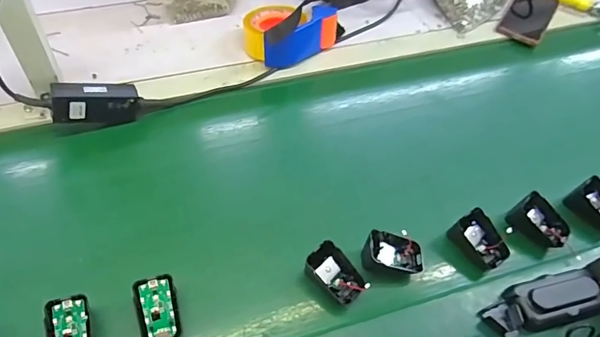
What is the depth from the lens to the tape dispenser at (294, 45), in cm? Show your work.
Edge pixels: (243, 38), (338, 35)
Physical size across the line of sight ≈ 16.3 cm
Size in pixels = √((338 - 243)² + (38 - 35)²) = 95 px
Focal length ≈ 420 px
Depth = focal length × physical size / size in pixels = 420 × 16.3 / 95 = 72.1 cm
